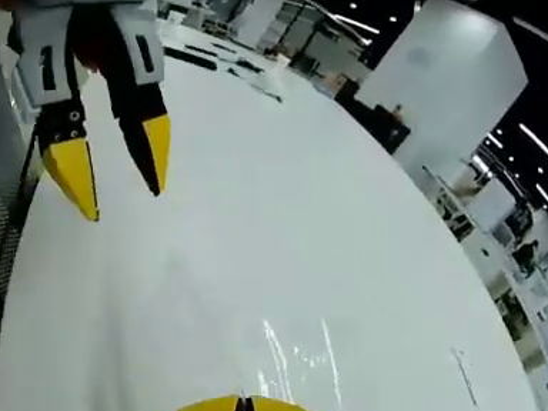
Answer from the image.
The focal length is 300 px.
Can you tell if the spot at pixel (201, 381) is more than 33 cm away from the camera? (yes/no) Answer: no
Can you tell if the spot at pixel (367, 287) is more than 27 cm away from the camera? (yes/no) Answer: yes
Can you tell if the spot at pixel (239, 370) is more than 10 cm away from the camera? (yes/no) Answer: yes
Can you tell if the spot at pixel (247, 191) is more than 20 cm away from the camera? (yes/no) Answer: yes
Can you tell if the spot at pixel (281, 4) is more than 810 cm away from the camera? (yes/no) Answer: no
